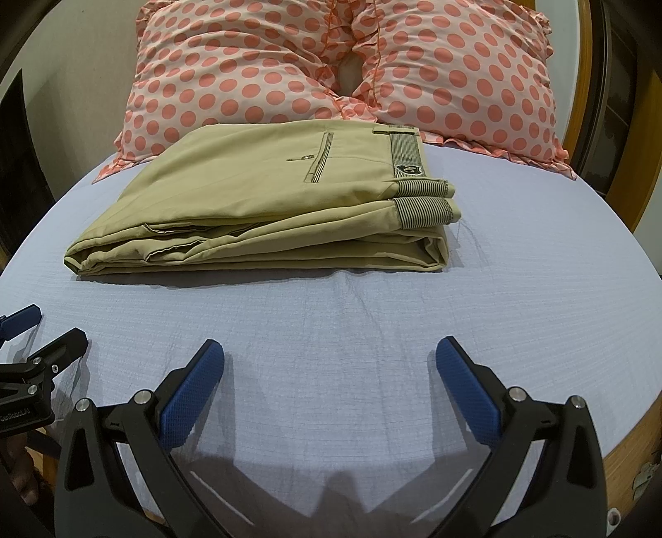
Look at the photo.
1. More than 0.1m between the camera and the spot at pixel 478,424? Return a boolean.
False
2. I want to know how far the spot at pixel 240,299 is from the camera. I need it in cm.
14.6cm
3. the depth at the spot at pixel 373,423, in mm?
96mm
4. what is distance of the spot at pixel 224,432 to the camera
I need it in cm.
8.9cm
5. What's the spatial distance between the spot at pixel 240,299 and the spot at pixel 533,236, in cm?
25.6cm
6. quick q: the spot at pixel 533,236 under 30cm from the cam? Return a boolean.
True
